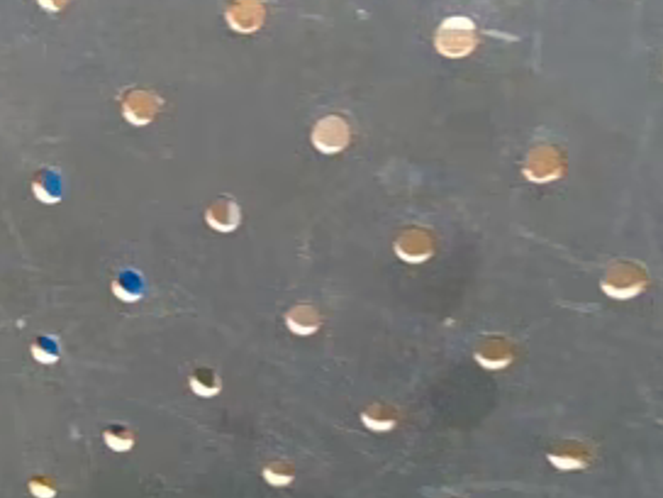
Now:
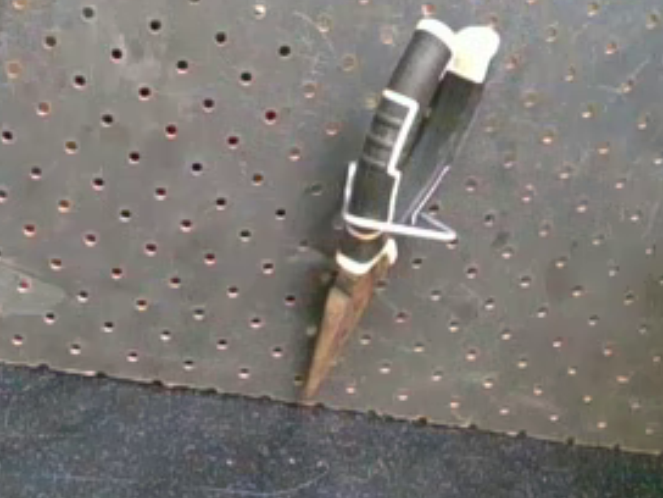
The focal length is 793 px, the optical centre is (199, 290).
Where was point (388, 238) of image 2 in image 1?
out of view
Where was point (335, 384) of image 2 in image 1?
out of view
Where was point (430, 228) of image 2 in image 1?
out of view
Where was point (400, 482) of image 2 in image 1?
out of view
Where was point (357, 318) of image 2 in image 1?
out of view
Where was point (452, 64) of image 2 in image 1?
out of view
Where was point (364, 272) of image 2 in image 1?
out of view
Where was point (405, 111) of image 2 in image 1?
out of view
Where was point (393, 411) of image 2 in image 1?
out of view
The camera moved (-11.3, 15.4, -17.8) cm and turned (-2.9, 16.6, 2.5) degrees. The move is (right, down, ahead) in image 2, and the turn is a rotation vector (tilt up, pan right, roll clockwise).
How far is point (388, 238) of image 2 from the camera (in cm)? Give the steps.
Match in image 1: out of view, so can't triangulate
Estimated depth ≈ 33.6 cm
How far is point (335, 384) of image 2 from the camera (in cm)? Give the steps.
Match in image 1: out of view, so can't triangulate
Estimated depth ≈ 37.9 cm
